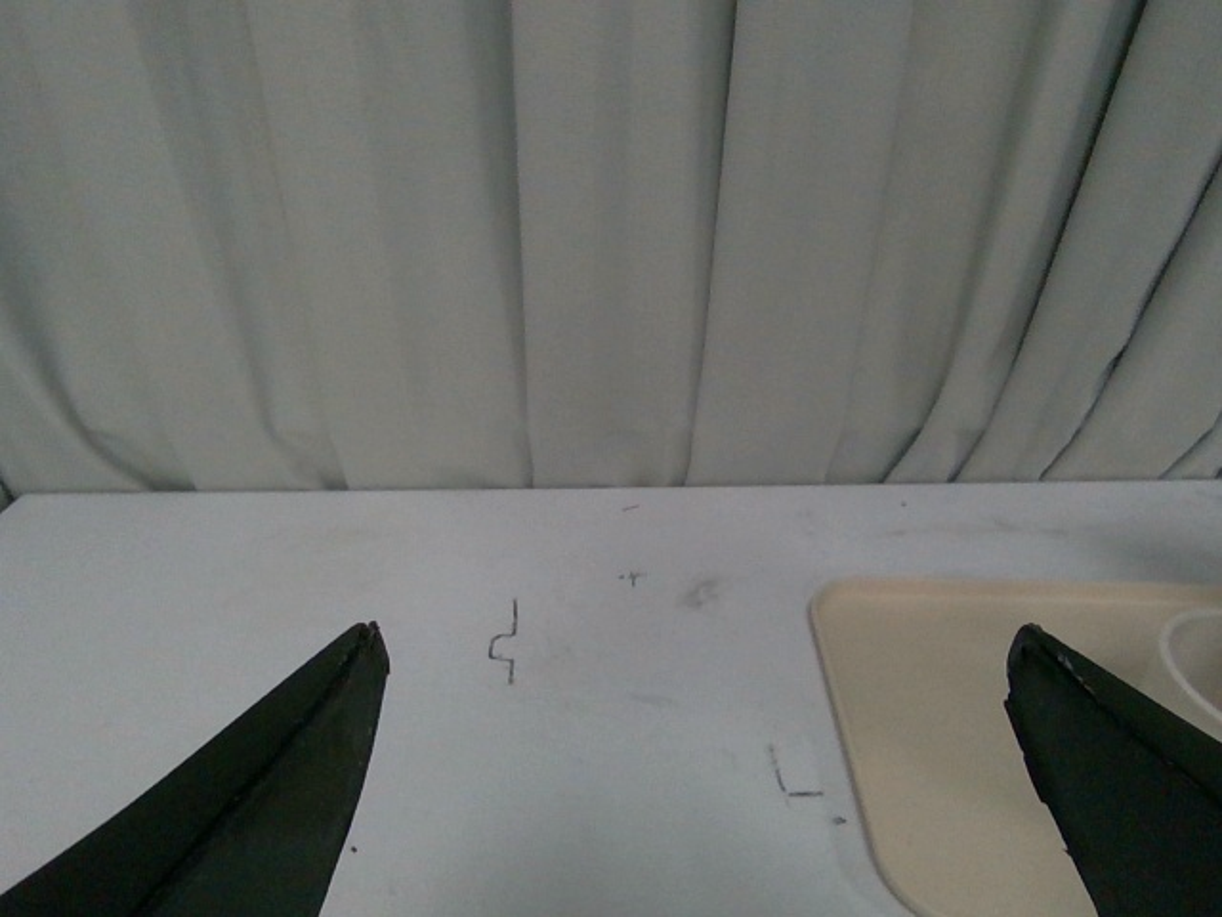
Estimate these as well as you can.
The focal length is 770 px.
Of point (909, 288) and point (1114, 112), point (1114, 112) is higher.
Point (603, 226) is 22 centimeters above the work surface.
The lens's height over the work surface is 32 centimeters.
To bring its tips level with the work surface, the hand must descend 25 centimeters.
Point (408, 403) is 9 centimeters above the work surface.
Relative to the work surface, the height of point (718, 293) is 17 centimeters.
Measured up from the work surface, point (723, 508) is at 0 centimeters.
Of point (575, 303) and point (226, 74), point (226, 74) is higher.
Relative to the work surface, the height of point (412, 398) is 9 centimeters.
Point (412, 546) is 0 centimeters above the work surface.
